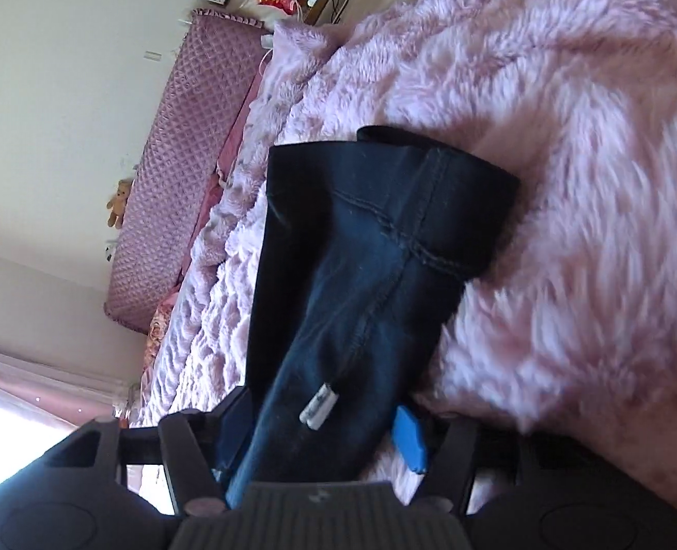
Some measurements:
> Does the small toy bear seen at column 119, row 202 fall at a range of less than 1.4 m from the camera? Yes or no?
no
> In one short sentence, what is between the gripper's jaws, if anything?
A dark piece of fabric, which looks like a garment, is between the jaws.
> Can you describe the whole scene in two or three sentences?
A gripper is working over a bed with a fluffy pale pink-purple cover and a quilted headboard. A dark piece of clothing lies on the bed, and a small toy bear is visible in the background. Bright light comes in at the lower left, near a pinkish curtain.
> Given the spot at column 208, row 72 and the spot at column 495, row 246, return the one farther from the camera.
the spot at column 208, row 72
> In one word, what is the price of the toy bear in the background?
Unknown
